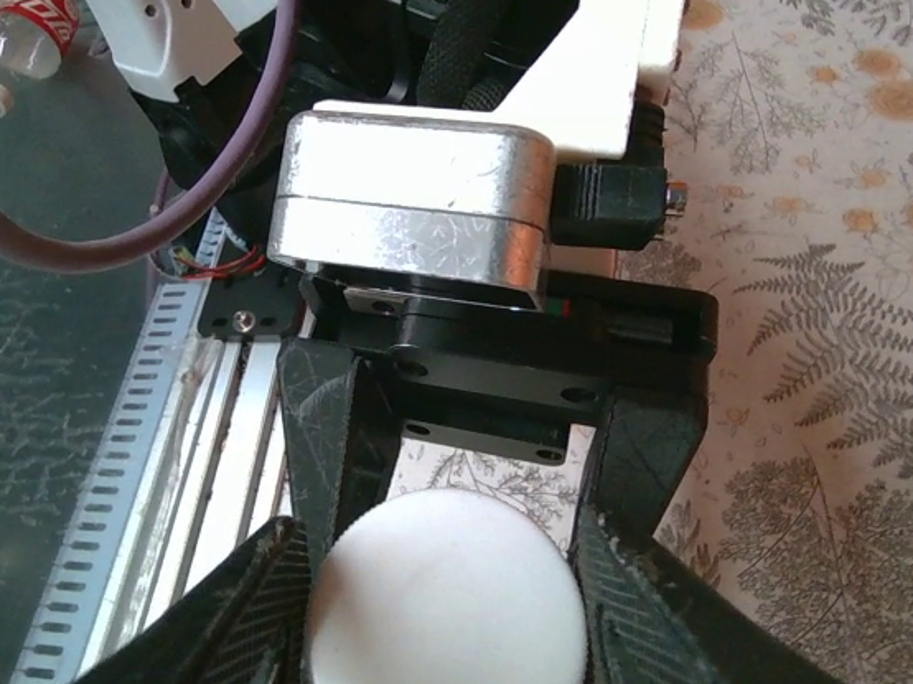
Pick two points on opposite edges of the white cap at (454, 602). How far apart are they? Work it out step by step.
True span ≈ 3.7 cm
Endpoints: (312, 602), (580, 602)
Apparent span = 580 - 312 = 268 px
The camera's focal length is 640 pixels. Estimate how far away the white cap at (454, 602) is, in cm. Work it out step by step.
Distance from the camera = focal length × true span / apparent span = 640 × 3.7 / 268 = 8.8 cm
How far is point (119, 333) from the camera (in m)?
0.450
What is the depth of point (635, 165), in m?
0.096
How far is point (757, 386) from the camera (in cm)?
35.4
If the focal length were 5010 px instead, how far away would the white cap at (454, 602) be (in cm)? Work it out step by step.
Distance from the camera = focal length × true span / apparent span = 5010 × 3.7 / 268 = 69.2 cm
